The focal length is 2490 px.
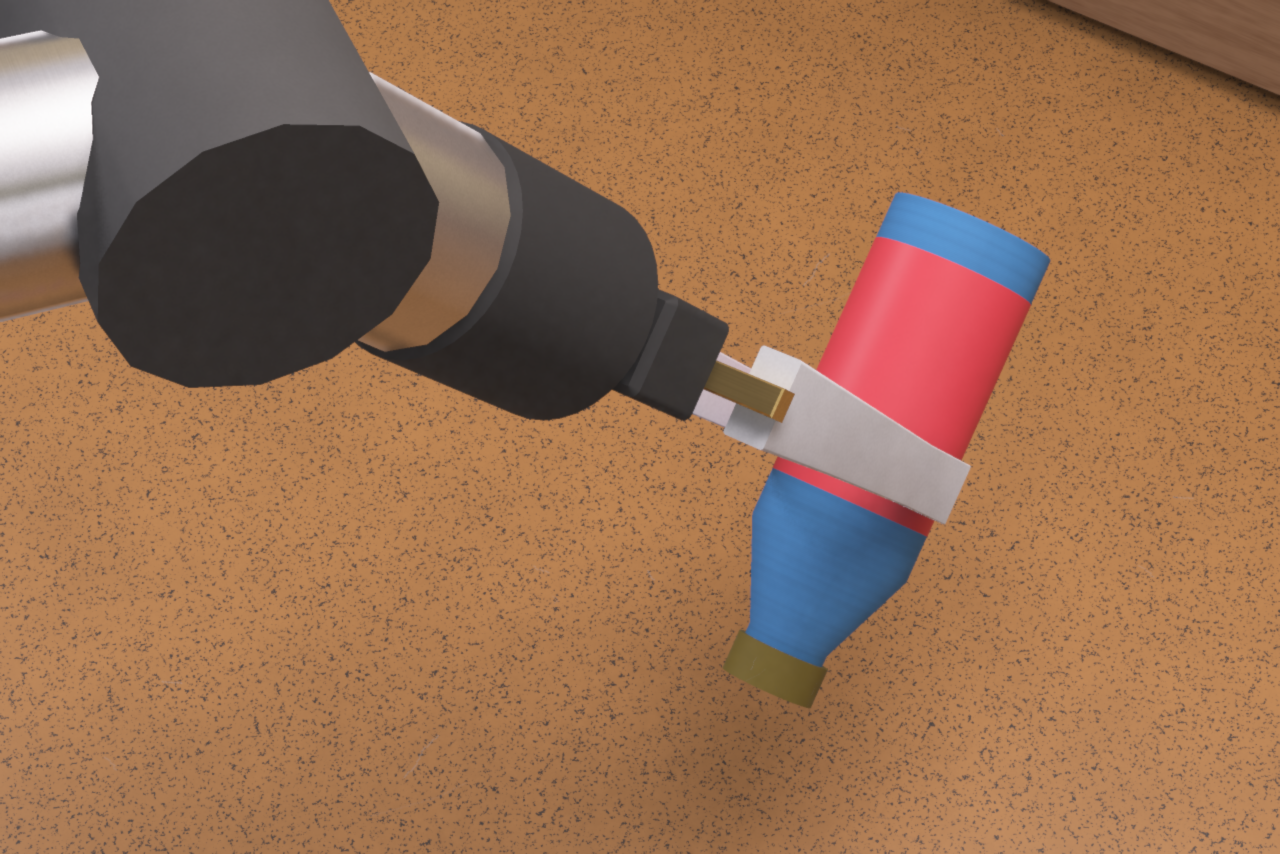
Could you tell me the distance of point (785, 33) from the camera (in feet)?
3.691

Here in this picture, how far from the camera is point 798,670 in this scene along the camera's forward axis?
2.480 ft

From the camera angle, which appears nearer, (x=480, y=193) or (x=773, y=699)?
(x=480, y=193)

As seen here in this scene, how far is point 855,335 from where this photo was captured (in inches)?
29.66

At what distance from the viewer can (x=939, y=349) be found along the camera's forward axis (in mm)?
744

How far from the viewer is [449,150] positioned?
56.9cm

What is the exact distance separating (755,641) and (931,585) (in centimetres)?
19.7

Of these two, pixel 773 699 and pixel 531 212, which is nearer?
pixel 531 212

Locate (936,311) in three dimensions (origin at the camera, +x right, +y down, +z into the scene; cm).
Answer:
(8.9, -3.5, 74.3)

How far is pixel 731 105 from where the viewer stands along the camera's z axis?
43.23 inches

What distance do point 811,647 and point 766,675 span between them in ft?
0.054

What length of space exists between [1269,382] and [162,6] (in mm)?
599

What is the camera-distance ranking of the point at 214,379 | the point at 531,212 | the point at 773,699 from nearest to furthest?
the point at 214,379
the point at 531,212
the point at 773,699

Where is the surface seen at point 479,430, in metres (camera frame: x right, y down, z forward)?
(-0.064, 0.001, 0.990)

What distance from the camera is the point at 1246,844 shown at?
87.0 centimetres

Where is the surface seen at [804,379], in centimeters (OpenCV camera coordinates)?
(4.3, -1.2, 64.6)

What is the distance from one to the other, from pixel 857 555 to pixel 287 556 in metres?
0.291

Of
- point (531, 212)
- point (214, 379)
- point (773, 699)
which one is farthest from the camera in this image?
point (773, 699)

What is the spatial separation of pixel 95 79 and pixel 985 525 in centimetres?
52.0

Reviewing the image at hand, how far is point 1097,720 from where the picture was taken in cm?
90.2

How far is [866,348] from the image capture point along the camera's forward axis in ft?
2.457

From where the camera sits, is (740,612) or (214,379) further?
(740,612)

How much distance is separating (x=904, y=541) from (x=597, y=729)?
0.196 m
